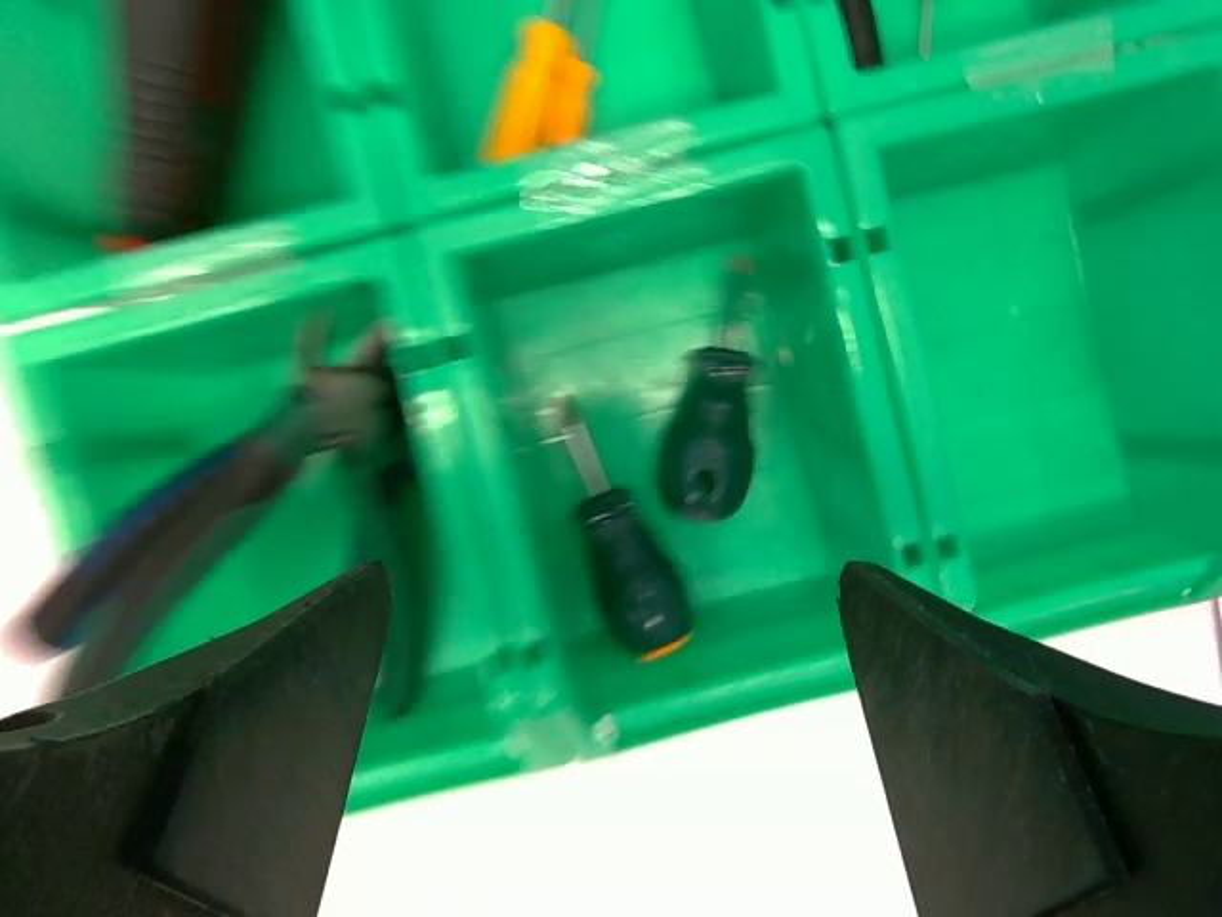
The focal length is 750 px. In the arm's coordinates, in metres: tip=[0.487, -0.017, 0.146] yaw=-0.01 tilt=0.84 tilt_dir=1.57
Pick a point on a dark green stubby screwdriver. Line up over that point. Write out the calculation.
Dark green stubby screwdriver: pixel (638, 587)
Spot straight below the gripper: (620, 528)
Gap right in the image: about 0.006 m
Gap up in the image: about -0.022 m
Image right, in the arm's axes = (cos(yaw), sin(yaw)) = (cos(-0.01), sin(-0.01)) = (1.000, -0.010)
Image up, in the arm's axes = (-sin(yaw), cos(yaw)) = (0.010, 1.000)
Move = gap right * image right + gap up * image up = 0.006 * (1.000, -0.010) + (-0.022) * (0.010, 1.000) = (0.006, -0.022) m
Target = tip + move = (0.487, -0.017) + (0.006, -0.022) = (0.493, -0.039) m
Length of the move = sqrt(0.006^2 + (-0.022)^2) = 0.023 m
Lined up before the move (within 0.02 m)? 0.023 >= 0.02, so no
